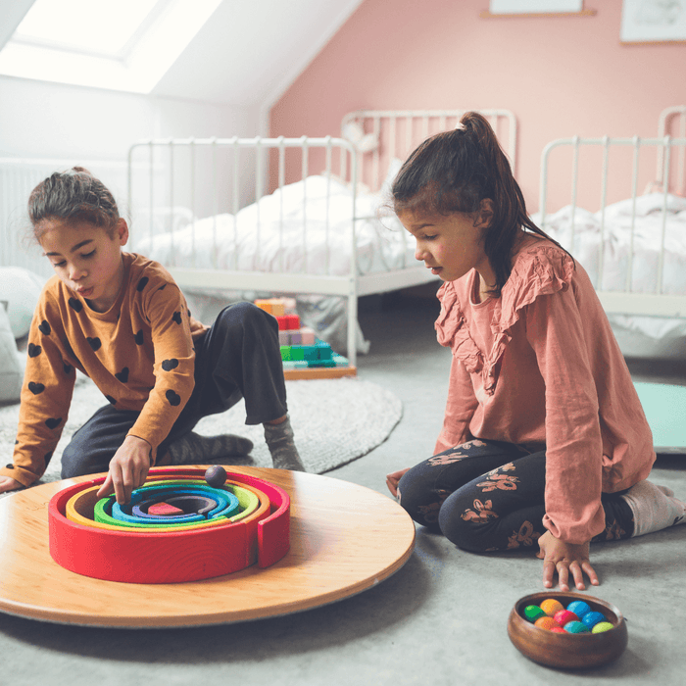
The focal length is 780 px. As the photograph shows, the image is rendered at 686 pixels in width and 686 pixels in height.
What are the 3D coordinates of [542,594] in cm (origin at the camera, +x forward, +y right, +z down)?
(96, 24, 31)

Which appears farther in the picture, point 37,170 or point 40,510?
point 37,170

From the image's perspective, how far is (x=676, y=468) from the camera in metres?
1.67

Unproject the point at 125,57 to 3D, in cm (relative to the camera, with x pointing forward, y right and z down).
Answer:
(390, -108, -142)

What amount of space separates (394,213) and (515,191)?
0.18m

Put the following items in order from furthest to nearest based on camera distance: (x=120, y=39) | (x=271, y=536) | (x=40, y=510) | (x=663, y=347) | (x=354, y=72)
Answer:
(x=354, y=72) → (x=120, y=39) → (x=663, y=347) → (x=40, y=510) → (x=271, y=536)

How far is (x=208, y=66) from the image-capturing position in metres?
4.08

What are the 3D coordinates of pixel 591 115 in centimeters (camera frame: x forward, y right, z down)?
(411, 130, -119)

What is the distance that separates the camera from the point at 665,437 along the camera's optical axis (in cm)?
173

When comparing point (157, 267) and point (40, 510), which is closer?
point (40, 510)

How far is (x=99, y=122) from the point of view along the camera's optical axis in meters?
3.64

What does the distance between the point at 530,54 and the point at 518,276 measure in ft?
11.4

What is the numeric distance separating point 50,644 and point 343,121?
4.02 meters

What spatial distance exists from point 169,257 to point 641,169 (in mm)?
2481

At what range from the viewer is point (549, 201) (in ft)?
13.9

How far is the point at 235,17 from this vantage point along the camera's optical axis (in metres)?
3.91

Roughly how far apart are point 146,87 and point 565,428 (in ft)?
11.2

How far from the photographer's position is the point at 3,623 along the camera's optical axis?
97 cm

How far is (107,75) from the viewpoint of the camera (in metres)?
3.75

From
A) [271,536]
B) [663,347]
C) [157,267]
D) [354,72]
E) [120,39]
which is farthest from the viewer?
[354,72]

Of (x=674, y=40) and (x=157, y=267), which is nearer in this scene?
(x=157, y=267)

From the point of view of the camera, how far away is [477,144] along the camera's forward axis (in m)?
1.09

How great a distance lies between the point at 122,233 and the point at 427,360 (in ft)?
5.66
